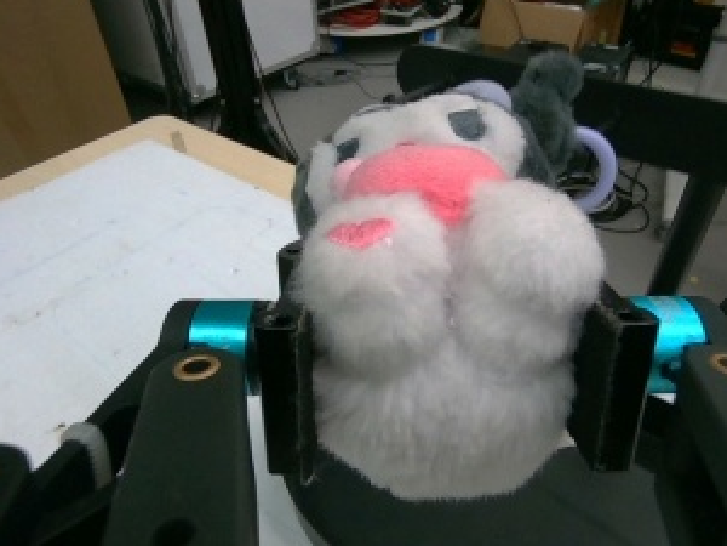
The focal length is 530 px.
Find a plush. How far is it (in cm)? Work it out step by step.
Pixel: (449, 275)
Edges: (314, 320), (605, 267)
Apparent size = sqrt((605 - 314)^2 + (320 - 267)^2) = 296 px
True size ≈ 4.7 cm
Distance = focal length * true size / apparent size = 530 * 4.7 / 296 = 8.4 cm
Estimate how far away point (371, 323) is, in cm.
8.0
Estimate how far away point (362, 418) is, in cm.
8.3
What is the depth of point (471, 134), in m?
0.107
